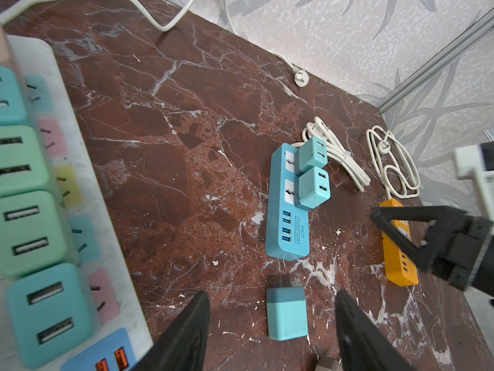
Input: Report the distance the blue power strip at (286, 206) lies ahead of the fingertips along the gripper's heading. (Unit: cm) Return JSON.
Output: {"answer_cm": 17.3}
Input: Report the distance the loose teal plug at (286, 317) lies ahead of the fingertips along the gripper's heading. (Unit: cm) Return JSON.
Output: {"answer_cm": 7.6}
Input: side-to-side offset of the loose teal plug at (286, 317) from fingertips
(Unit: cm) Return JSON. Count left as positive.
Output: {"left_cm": -1.5}
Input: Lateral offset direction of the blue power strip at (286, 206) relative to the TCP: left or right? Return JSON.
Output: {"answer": "right"}
